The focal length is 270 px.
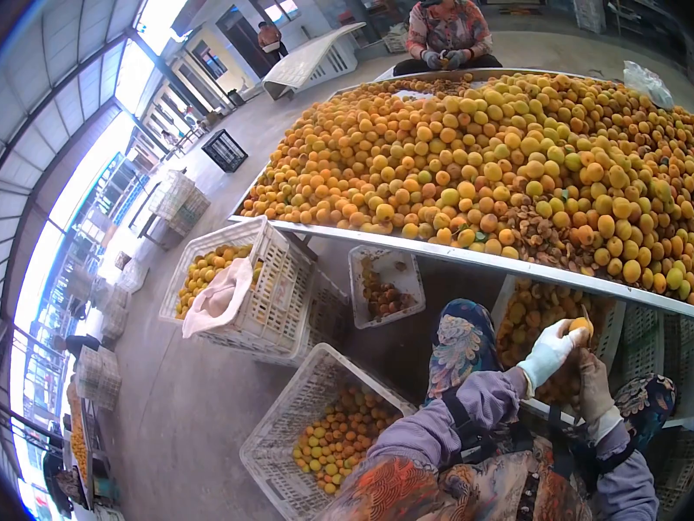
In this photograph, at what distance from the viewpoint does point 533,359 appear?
11.75 inches

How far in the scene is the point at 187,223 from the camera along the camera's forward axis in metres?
2.477

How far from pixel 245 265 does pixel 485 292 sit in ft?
2.437

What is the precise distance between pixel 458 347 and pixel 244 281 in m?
0.508

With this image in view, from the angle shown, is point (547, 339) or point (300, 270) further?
point (300, 270)

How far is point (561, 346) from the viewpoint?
283 mm

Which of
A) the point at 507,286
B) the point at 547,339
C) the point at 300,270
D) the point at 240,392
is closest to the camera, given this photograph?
the point at 547,339

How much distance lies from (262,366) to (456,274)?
36.86 inches

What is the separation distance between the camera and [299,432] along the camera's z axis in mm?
828

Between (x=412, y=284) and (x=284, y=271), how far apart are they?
0.488 m

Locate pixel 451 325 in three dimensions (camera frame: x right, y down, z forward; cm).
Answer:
(18.0, 11.3, 42.7)

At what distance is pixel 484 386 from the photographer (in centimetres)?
30.5

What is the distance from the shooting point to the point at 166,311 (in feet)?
2.758

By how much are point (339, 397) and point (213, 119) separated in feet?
26.400

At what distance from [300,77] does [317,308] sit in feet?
10.721

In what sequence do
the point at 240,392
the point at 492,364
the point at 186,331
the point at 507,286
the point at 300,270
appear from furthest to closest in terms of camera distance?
1. the point at 240,392
2. the point at 300,270
3. the point at 507,286
4. the point at 186,331
5. the point at 492,364

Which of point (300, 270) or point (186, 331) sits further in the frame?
point (300, 270)

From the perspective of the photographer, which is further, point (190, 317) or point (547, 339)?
point (190, 317)

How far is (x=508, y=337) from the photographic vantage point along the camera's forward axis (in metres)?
0.686

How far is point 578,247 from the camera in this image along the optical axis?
1.258ft

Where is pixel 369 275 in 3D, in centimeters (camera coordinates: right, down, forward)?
(9.2, 6.1, 111.1)

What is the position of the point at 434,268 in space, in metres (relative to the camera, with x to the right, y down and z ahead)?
(0.301, 0.028, 0.885)

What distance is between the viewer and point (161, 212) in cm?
224.0
